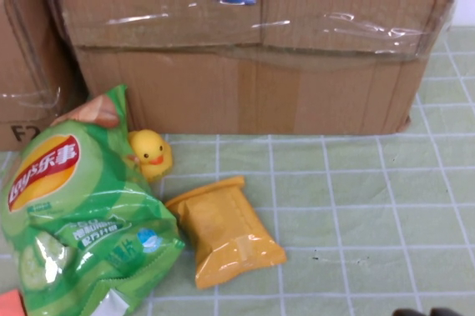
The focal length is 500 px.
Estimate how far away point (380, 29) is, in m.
0.36
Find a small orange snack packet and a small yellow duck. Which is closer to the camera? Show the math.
Small orange snack packet: pixel (233, 245), depth ≈ 36.9 cm
Small yellow duck: pixel (154, 158), depth ≈ 41.9 cm
Compare the depths: 36.9 < 41.9
Closer to the camera: small orange snack packet
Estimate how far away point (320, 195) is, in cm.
42.5
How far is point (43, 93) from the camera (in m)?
0.41
